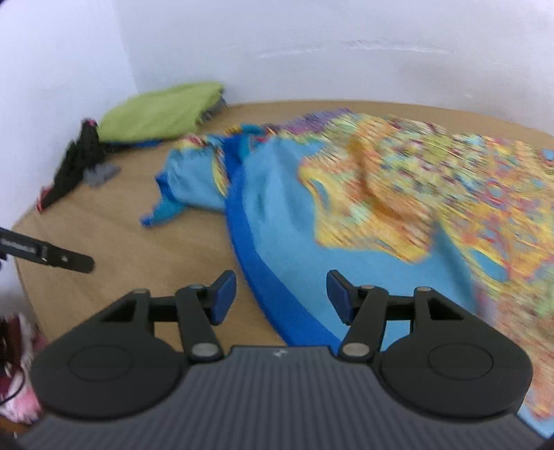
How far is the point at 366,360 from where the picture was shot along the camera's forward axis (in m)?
0.057

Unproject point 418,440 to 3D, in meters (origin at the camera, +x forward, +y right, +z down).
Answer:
(0.031, 0.025, 0.037)

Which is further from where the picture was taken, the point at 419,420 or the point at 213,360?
the point at 213,360

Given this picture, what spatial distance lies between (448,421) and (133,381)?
2.68 inches

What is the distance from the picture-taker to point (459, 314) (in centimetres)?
7.3

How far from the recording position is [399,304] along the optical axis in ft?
0.302

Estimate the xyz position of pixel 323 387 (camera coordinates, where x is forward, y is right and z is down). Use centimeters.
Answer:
(4.8, 0.9, 3.1)

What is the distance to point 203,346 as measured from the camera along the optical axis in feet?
0.205

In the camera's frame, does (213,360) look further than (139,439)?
Yes

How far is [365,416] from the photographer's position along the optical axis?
1.52 inches

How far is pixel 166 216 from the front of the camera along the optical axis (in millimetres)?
344

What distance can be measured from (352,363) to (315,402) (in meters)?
0.018

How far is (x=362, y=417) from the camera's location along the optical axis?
0.126 feet

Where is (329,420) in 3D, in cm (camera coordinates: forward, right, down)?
(3.9, 0.9, 3.3)

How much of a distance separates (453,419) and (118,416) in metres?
0.068

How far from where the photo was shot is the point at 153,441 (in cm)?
3.1

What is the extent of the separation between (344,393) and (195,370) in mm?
34

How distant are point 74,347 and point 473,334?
0.117 metres

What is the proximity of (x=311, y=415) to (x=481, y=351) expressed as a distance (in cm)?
5.0

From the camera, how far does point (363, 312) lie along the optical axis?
0.272 feet
